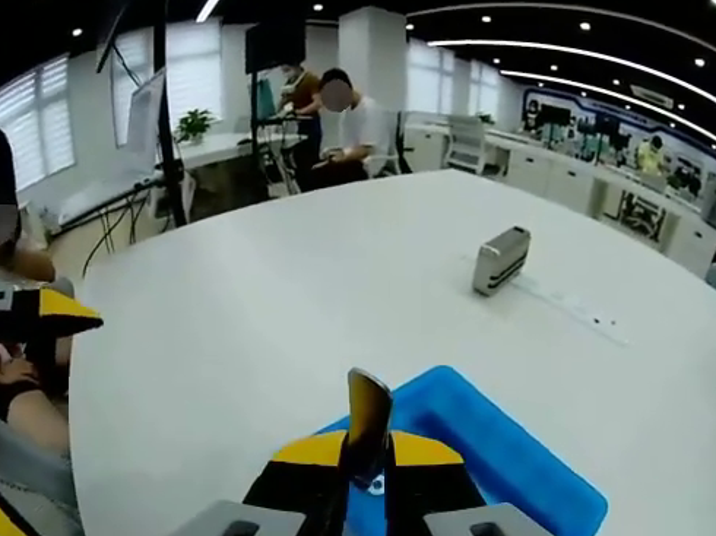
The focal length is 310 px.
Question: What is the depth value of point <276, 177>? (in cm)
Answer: Point <276, 177> sits about 219.8 centimetres away.

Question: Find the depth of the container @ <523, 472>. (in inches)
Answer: 6.0 inches.

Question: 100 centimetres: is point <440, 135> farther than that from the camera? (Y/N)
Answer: Y

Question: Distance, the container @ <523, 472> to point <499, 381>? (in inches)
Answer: Best guess: 4.4 inches.

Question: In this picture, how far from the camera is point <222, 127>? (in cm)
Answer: Approximately 366.6 centimetres.

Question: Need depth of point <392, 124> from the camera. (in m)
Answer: Estimated at 1.945 metres.

